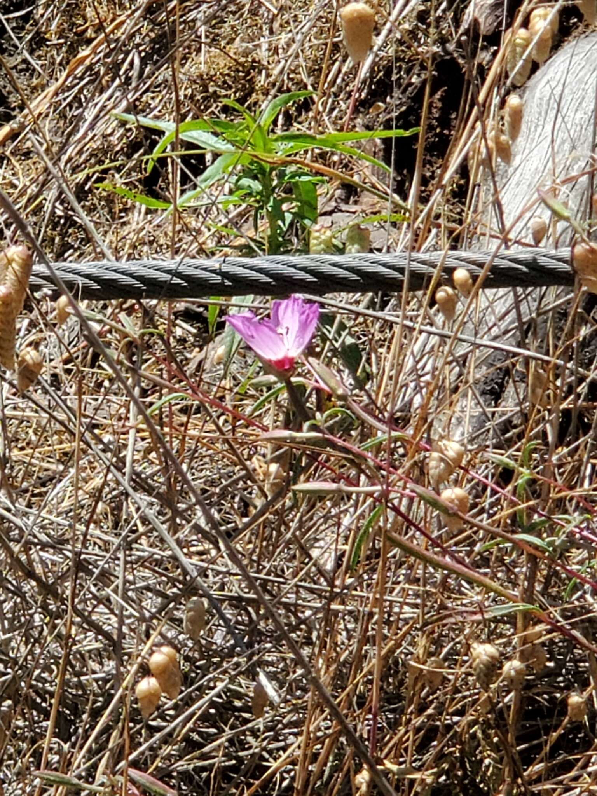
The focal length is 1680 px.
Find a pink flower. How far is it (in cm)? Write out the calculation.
Position in the image: (278, 331)
Endpoints: (244, 341), (317, 321)
Size in the image = sqrt((317 - 244)^2 + (341 - 321)^2) = 76 px
Physical size ≈ 2.7 cm
Depth = focal length * physical size / size in the image = 1680 * 2.7 / 76 = 59.7 cm
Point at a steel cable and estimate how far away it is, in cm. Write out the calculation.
Position in the image: (300, 272)
Endpoints: (29, 284), (571, 268)
Size in the image = sqrt((571 - 29)^2 + (284 - 268)^2) = 542 px
Physical size ≈ 21.5 cm
Depth = focal length * physical size / size in the image = 1680 * 21.5 / 542 = 66.6 cm
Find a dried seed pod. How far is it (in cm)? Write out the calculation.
Position in the image: (519, 57)
Endpoints: (517, 85), (521, 28)
Size in the image = sqrt((521 - 517)^2 + (85 - 28)^2) = 57 px
Physical size ≈ 2.3 cm
Depth = focal length * physical size / size in the image = 1680 * 2.3 / 57 = 67.8 cm
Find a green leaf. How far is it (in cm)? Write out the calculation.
Position in the image: (192, 138)
Endpoints: (154, 149), (231, 144)
Size in the image = sqrt((231 - 154)^2 + (149 - 144)^2) = 77 px
Physical size ≈ 3.9 cm
Depth = focal length * physical size / size in the image = 1680 * 3.9 / 77 = 85.1 cm
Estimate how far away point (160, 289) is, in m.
0.673
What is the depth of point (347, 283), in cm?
65.8
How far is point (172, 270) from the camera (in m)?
0.672
